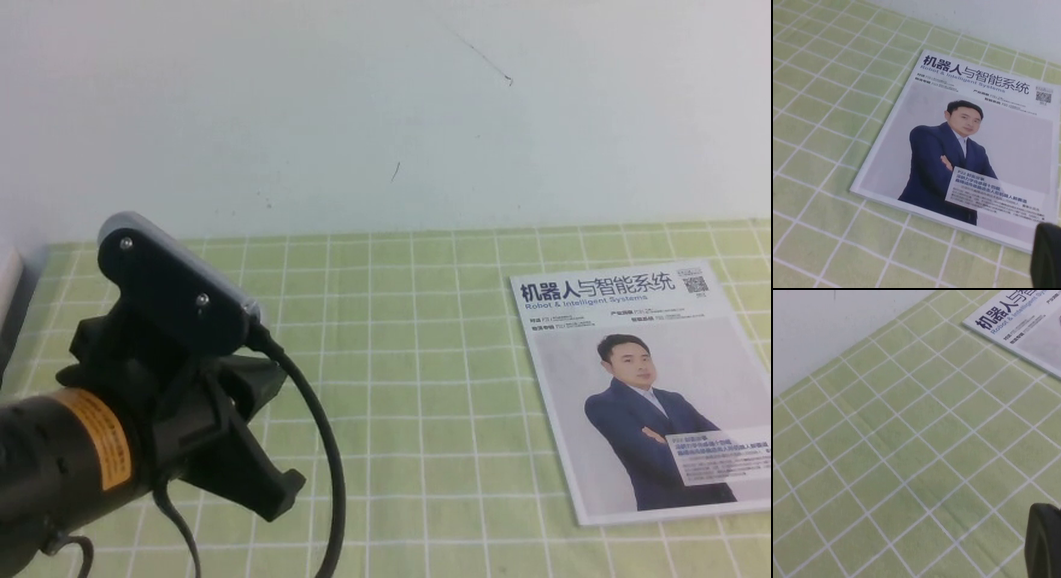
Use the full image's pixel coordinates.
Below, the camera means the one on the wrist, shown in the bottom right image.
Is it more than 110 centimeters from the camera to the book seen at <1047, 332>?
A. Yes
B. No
B.
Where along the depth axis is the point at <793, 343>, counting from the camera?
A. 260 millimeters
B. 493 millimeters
B.
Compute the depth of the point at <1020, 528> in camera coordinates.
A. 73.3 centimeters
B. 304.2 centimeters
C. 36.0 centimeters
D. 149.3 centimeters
C.
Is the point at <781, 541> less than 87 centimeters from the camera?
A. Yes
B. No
A.
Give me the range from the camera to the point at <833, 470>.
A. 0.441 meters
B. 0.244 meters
A.
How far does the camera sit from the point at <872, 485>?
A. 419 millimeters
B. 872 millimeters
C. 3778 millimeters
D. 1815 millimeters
A.
